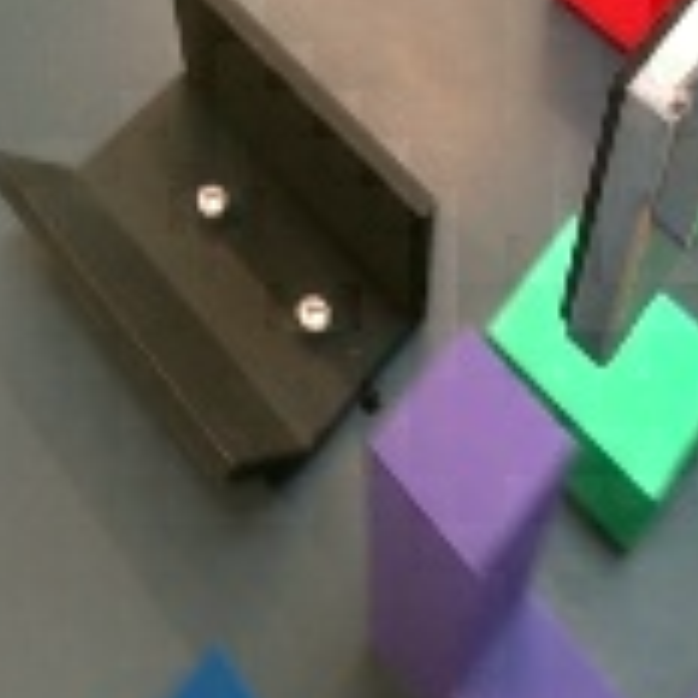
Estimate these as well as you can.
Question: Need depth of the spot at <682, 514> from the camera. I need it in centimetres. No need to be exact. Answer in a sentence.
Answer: The spot at <682, 514> is at a depth of 29 centimetres.

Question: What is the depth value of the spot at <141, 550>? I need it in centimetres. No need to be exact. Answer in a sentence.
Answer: The spot at <141, 550> has a depth from the camera of 29 centimetres.

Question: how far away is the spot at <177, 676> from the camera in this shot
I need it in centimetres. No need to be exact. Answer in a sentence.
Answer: In this image, the depth of the spot at <177, 676> is roughly 28 centimetres.

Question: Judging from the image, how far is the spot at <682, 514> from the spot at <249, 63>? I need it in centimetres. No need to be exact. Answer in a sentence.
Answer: The spot at <682, 514> and the spot at <249, 63> are 17 centimetres apart.

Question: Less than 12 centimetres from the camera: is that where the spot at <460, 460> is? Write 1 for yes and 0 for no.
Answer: 0

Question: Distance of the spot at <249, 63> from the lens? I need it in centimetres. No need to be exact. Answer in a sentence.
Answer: The spot at <249, 63> has a depth from the camera of 31 centimetres.

